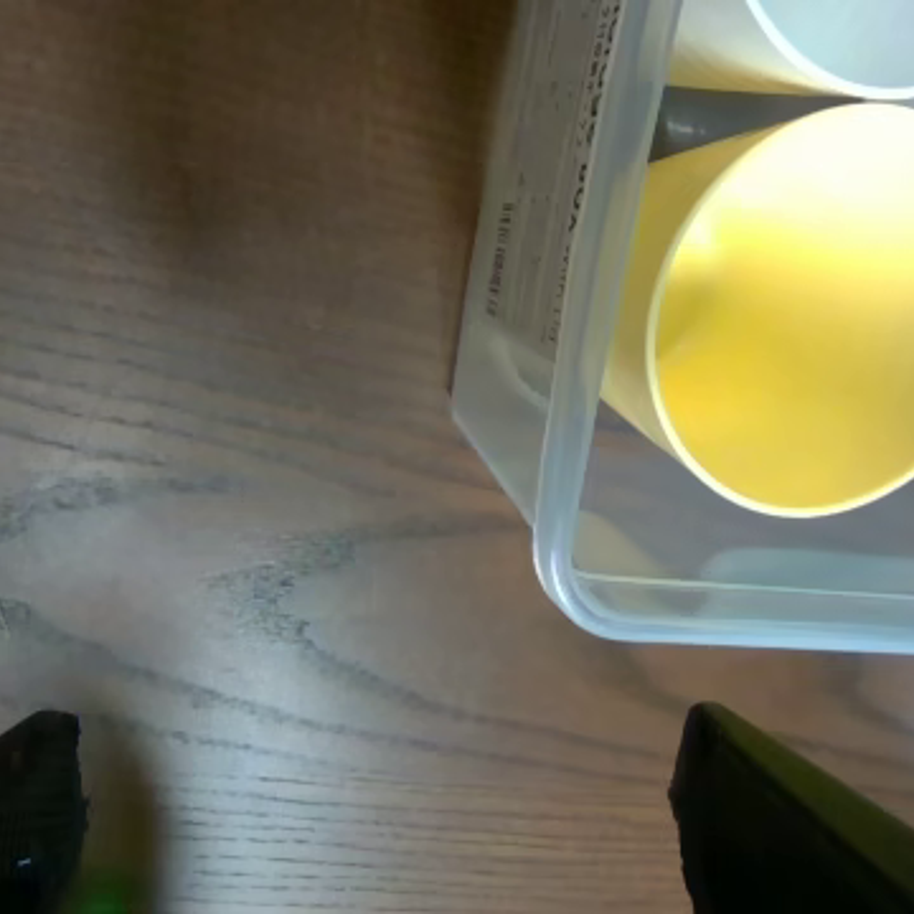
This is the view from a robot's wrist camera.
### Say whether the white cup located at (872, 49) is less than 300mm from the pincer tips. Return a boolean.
True

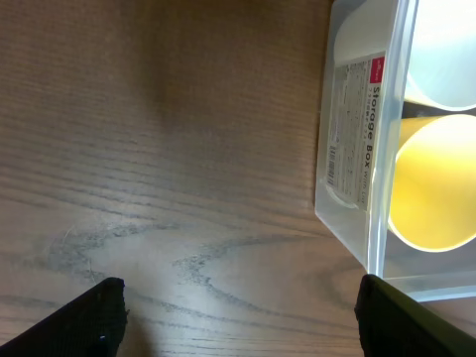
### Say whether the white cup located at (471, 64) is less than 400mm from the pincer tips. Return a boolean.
True

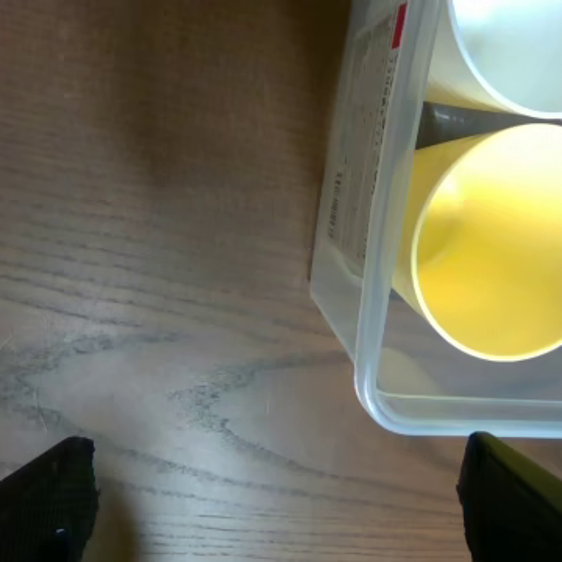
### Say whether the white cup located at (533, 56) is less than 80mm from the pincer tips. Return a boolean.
False

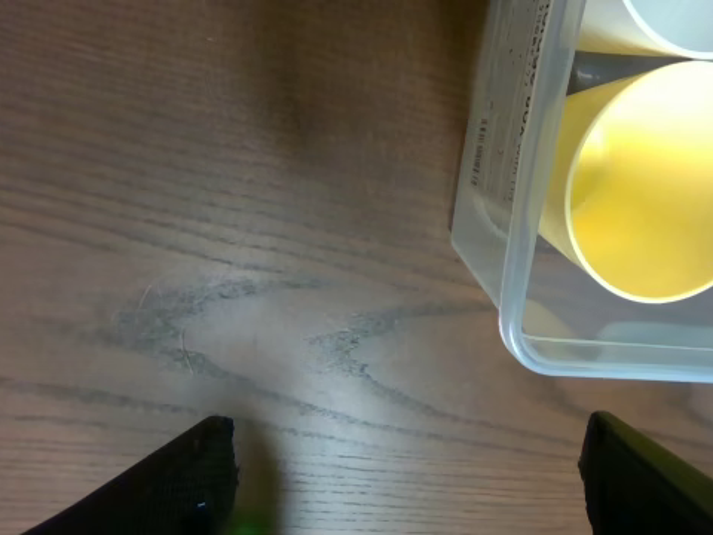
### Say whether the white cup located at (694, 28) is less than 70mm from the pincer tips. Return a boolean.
False

